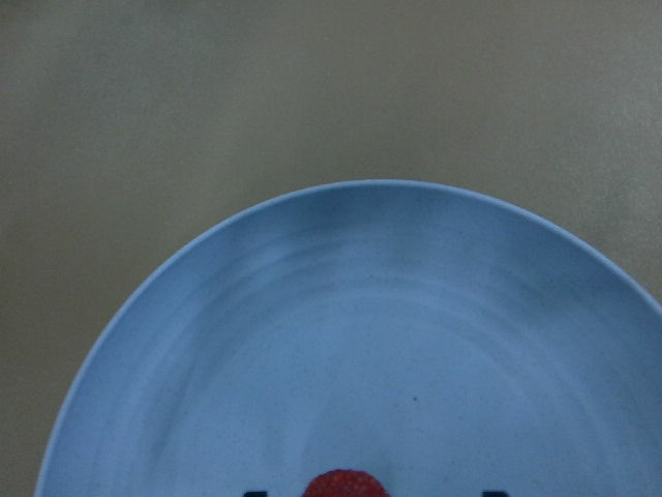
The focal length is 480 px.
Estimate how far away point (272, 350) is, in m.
0.19
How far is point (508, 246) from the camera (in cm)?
17.6
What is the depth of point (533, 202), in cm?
20.0
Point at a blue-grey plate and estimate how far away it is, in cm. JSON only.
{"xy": [419, 335], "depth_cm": 18.4}
